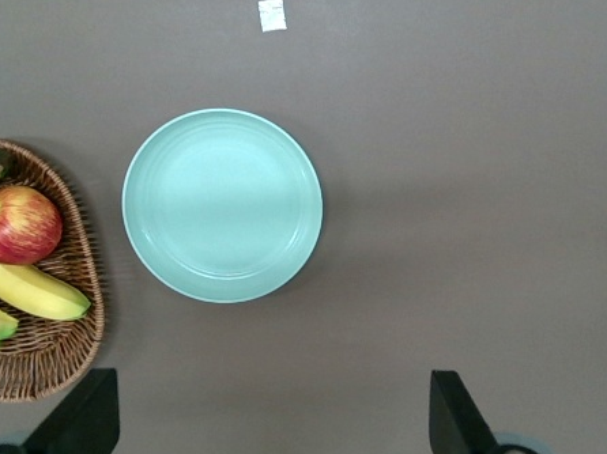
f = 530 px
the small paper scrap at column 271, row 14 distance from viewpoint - 0.517 meters.
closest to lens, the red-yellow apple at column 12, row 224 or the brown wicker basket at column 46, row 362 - The red-yellow apple.
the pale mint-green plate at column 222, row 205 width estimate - 0.199 meters.
